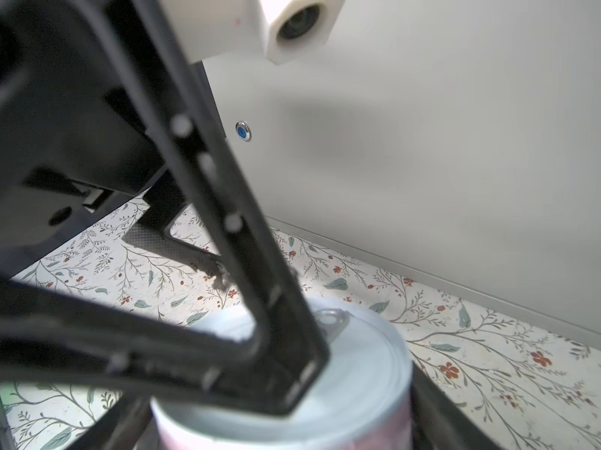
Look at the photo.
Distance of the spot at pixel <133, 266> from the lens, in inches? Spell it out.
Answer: Seventeen inches.
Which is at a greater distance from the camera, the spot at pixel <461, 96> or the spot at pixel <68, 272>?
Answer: The spot at pixel <68, 272>.
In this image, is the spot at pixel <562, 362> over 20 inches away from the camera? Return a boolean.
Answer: False
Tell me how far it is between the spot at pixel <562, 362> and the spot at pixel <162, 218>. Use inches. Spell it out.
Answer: Fifteen inches.
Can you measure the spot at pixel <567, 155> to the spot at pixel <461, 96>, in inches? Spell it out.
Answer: Three inches.
